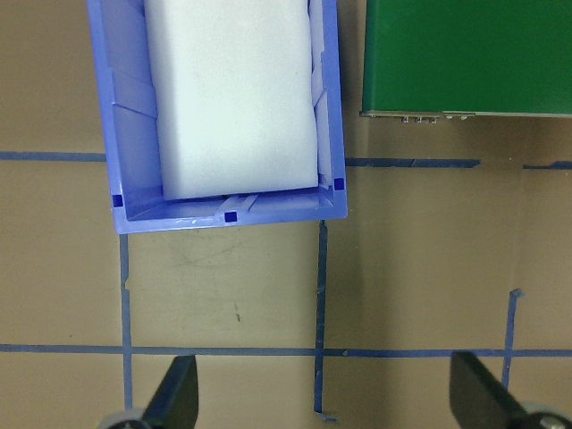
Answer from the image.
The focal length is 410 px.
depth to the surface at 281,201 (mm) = 404
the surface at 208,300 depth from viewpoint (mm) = 513
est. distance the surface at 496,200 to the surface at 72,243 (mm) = 513
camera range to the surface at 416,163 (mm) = 487
